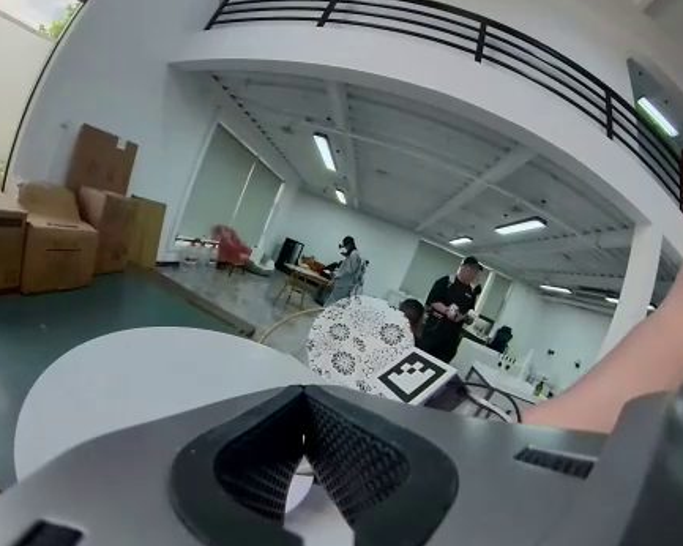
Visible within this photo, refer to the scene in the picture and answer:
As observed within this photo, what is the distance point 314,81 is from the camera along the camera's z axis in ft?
6.961

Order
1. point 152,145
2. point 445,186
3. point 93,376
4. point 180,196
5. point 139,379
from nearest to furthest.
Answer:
point 93,376
point 139,379
point 152,145
point 180,196
point 445,186

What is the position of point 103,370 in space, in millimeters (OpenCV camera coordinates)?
(-329, 141, 223)

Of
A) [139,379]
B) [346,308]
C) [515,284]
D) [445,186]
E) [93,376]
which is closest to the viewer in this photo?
[93,376]

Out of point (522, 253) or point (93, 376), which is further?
point (522, 253)

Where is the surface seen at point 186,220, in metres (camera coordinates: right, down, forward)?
(-2.411, -0.851, 3.222)

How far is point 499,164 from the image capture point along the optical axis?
2336 mm

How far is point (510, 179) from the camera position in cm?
262.7

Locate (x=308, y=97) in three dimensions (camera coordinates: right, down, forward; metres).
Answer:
(-0.335, -2.129, 2.478)

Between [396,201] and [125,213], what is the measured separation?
485.2cm

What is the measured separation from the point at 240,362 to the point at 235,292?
332.5 cm

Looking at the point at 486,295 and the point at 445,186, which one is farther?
the point at 486,295

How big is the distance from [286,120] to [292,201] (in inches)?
99.35

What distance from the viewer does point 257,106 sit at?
302.1 cm

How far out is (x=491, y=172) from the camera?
2520mm

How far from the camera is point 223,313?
2.310m

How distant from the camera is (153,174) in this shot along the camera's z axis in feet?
7.365

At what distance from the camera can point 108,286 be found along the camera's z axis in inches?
53.59

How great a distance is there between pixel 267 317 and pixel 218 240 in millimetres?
2029

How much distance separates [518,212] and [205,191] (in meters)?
4.957

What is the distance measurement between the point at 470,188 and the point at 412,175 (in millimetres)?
1014

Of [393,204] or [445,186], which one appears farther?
[393,204]

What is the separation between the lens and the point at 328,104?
2.529 meters
